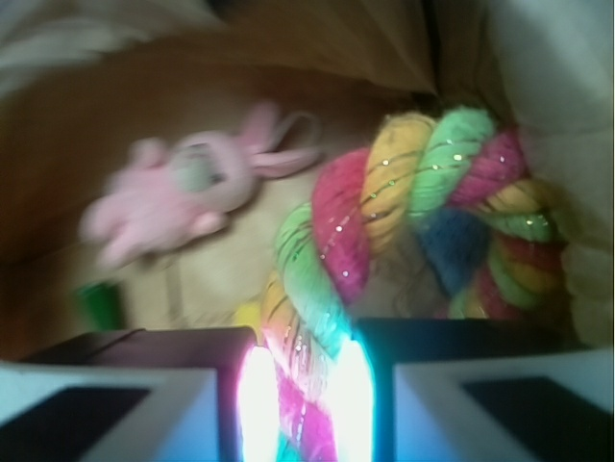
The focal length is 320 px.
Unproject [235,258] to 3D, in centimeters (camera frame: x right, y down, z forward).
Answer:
(-2.7, 1.1, 15.5)

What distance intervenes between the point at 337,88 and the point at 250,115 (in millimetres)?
41

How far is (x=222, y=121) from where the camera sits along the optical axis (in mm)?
143

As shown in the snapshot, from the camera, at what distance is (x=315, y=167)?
0.152m

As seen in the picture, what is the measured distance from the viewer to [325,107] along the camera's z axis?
0.147 metres

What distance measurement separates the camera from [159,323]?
6.30 inches

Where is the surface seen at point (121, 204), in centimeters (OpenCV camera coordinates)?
(-8.4, -1.5, 15.3)

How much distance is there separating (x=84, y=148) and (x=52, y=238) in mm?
62

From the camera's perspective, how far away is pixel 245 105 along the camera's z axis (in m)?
0.140

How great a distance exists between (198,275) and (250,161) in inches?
2.43

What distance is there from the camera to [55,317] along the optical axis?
6.55 inches

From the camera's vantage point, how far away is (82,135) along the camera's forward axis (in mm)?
128

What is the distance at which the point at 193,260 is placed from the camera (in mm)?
158

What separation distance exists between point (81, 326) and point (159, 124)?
0.116 meters

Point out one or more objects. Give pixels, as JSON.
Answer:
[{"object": "rope", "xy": [327, 250]}]
